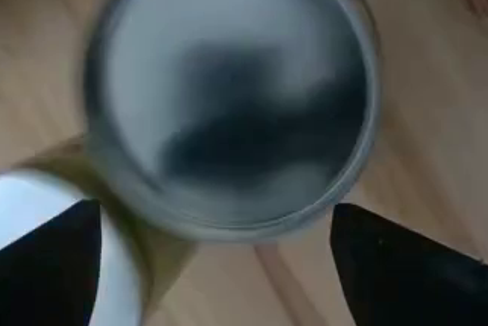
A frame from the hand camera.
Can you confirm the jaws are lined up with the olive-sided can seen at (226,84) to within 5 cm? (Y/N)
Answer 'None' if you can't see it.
Y
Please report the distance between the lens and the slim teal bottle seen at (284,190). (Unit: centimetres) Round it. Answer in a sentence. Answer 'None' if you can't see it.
None
